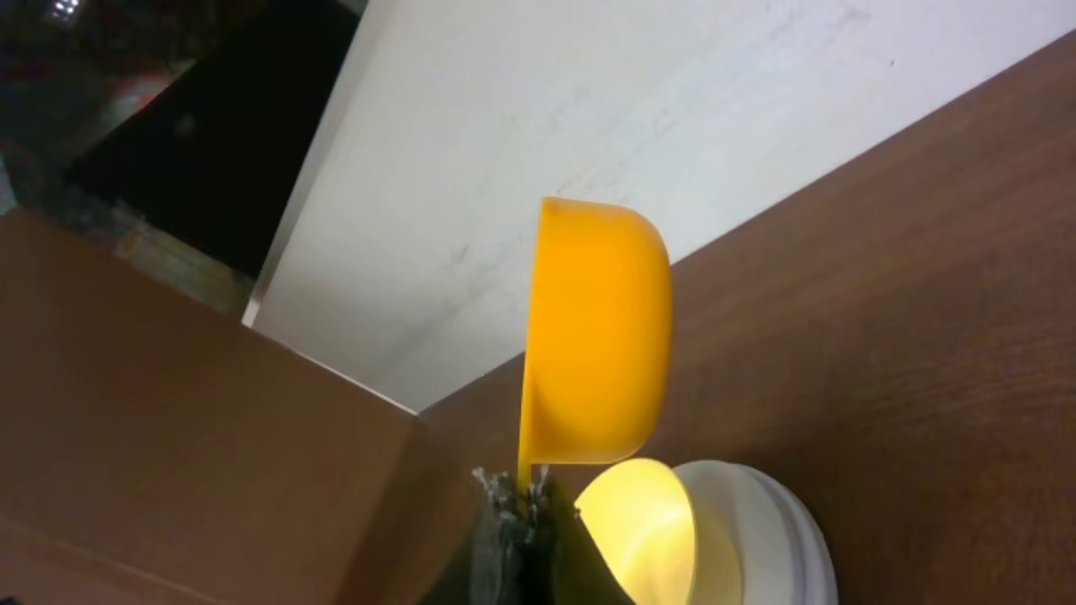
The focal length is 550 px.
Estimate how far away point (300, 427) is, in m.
0.98
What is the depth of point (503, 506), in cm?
7.8
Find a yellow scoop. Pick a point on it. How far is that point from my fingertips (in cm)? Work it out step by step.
Where the fingertips would meet: at (532, 501), depth ≈ 9.5 cm
Yellow scoop: at (599, 330), depth ≈ 10.5 cm
Ahead = object depth - fingertip depth = 10.5 - 9.5 = 1.0 cm
Right of the fingertips ≈ 1.3 cm
Down from the fingertips ≈ -2.9 cm
Total distance = √(ahead² + right² + down²) = √(1.0² + 1.3² + (-2.9)²) = 3.3 cm
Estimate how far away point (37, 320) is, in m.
0.85
